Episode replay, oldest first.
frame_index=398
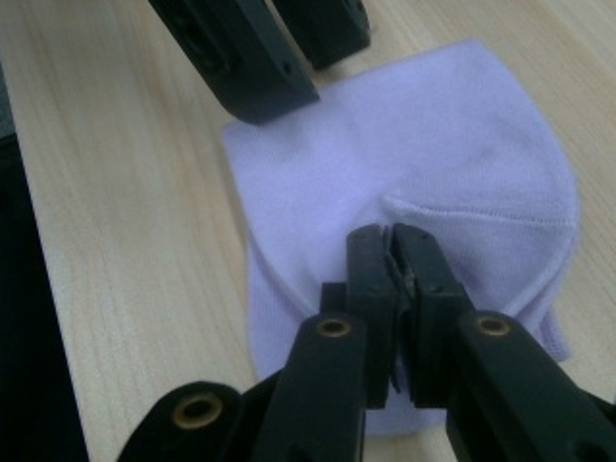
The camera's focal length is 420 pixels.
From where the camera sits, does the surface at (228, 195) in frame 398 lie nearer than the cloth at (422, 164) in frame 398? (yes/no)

no

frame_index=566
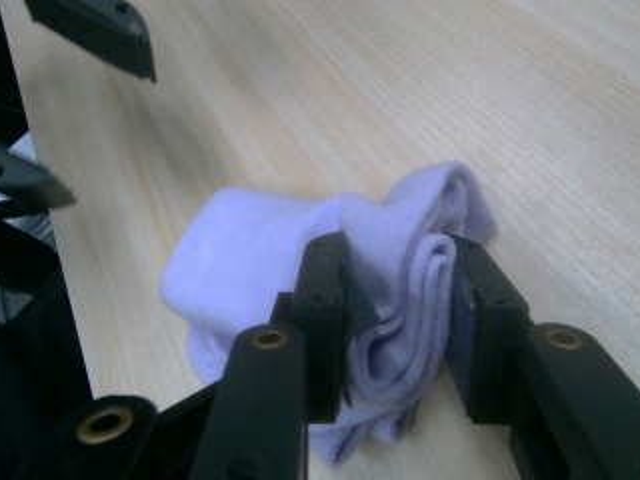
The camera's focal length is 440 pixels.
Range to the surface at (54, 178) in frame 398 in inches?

5.7

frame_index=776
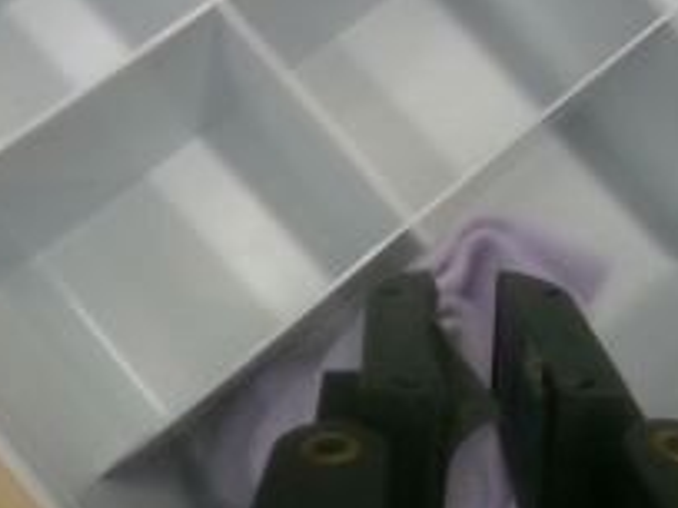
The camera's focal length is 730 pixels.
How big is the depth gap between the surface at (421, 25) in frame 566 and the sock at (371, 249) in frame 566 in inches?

2.4

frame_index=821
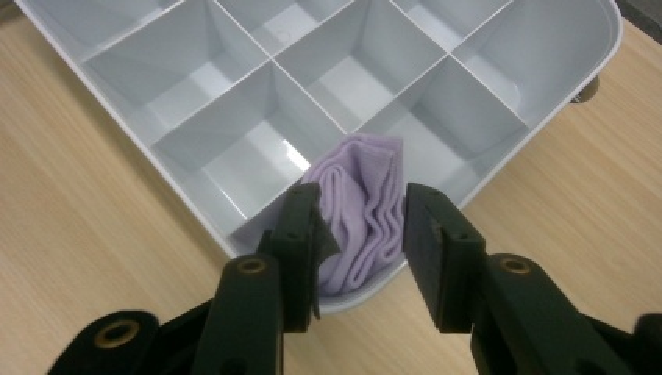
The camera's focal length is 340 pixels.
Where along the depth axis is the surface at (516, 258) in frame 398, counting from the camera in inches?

3.5

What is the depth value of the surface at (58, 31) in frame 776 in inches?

8.1

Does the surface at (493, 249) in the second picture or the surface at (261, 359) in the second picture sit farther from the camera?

surface at (493, 249) in the second picture

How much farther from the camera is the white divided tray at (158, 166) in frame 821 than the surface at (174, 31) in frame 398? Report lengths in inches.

1.6

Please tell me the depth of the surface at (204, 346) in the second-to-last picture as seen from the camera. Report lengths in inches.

7.5

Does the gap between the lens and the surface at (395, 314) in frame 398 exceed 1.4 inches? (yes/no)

yes

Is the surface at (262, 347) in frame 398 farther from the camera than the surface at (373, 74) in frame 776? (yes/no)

no

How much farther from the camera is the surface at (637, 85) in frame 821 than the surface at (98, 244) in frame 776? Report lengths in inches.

2.6

